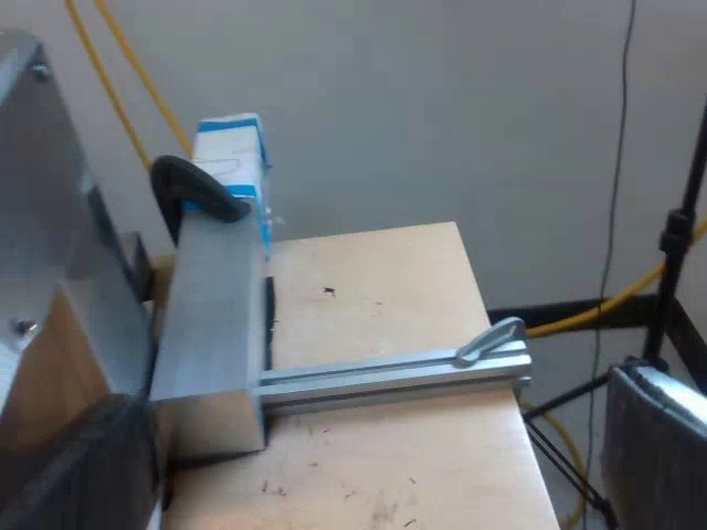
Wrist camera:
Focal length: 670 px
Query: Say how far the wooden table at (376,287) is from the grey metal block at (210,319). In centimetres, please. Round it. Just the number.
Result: 20
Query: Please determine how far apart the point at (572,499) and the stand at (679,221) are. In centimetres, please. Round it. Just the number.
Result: 68
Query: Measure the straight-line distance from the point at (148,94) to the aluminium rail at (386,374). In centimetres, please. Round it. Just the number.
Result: 80
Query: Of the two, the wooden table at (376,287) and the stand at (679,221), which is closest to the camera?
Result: wooden table
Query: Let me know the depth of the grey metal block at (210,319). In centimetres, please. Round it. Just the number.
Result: 59
